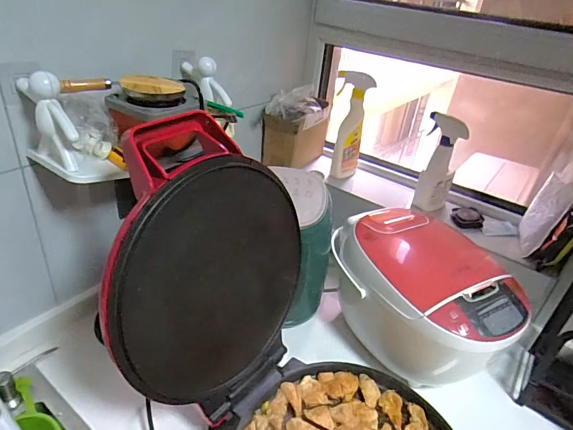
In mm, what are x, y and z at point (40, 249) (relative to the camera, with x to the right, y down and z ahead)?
(-431, 60, 689)

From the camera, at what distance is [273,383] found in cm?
64.3

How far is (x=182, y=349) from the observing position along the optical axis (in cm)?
52.8

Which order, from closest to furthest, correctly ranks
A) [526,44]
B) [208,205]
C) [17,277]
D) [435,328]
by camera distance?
[208,205] → [435,328] → [17,277] → [526,44]

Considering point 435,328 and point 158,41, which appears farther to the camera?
point 158,41

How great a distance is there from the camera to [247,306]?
2.019ft

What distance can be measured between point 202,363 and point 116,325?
0.546ft

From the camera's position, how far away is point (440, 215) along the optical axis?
38.42 inches

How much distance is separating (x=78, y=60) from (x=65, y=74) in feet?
0.104

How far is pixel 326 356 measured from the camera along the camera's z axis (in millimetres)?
768

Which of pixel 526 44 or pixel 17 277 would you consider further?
pixel 526 44

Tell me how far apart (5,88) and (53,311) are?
0.408 meters

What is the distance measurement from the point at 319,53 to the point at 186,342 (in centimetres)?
87.3

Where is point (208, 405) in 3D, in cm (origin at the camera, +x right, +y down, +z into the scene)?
(-11.1, 27.2, 56.5)

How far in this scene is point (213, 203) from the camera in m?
0.533

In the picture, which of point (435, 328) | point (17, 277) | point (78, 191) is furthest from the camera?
point (78, 191)

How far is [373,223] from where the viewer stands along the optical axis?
0.784m

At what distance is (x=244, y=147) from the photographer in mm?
1058

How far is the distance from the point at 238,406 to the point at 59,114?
48.9 cm

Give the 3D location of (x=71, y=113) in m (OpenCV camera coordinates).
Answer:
(-0.333, -0.158, 0.608)

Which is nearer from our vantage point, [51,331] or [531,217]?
[51,331]

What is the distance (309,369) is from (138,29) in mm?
662

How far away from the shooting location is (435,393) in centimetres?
76.0
